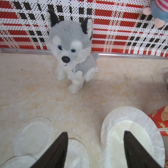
Question: What lateral correction lines the TCP up with the spare sheets at [34, 133]? Answer in inches.
Answer: left 7.8 inches

Question: If the hand keeps moving straight where it points, how far until the fingertips are level with the leak-proof paper at [122, 116]? Answer in inches.
Answer: about 3.1 inches

Question: What is the distance between the camera and the spare sheets at [34, 133]? Answer in inches.
Answer: about 11.9 inches

Question: In the left-right direction, how far is the leak-proof paper at [122, 116] from the fingers? Answer in inches.
Answer: right 2.1 inches

